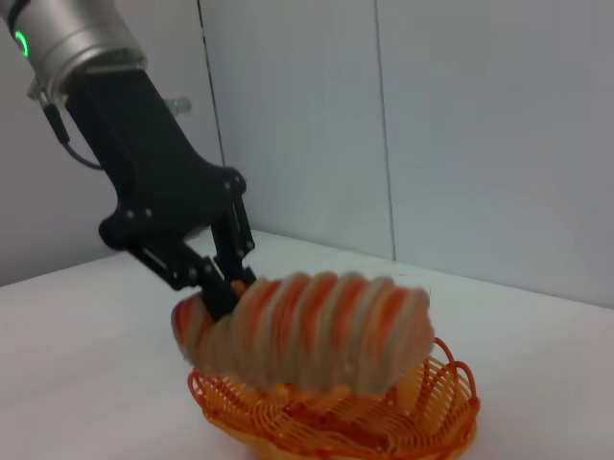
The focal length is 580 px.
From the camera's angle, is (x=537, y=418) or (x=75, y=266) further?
(x=75, y=266)

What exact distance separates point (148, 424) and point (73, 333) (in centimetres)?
23.2

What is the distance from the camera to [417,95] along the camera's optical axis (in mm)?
605

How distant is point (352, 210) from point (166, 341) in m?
0.297

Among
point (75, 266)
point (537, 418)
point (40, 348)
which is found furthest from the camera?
point (75, 266)

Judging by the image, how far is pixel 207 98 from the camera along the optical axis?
95.9 centimetres

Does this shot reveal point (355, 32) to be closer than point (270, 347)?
No

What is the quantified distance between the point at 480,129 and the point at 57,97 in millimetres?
389

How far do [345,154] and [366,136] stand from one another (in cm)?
4.9

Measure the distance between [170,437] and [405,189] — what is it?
377 millimetres

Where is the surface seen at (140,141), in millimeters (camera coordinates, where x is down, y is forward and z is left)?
(-44, 288, 85)

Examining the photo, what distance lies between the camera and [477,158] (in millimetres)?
568

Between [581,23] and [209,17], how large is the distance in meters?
0.599

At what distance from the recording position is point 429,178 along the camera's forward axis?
0.625 m

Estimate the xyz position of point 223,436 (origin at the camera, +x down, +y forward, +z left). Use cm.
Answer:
(13.9, 39.4, 6.1)

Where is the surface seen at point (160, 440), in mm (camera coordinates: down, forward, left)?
(143, 399, 104)

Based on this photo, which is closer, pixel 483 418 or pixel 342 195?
pixel 483 418

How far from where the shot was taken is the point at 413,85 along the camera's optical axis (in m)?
0.605

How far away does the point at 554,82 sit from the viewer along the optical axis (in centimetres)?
48.5

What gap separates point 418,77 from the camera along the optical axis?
0.597m

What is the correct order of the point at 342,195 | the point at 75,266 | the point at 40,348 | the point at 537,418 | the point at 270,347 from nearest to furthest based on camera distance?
1. the point at 270,347
2. the point at 537,418
3. the point at 40,348
4. the point at 342,195
5. the point at 75,266

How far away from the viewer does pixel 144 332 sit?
1.942 feet

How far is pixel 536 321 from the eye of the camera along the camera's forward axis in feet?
1.657
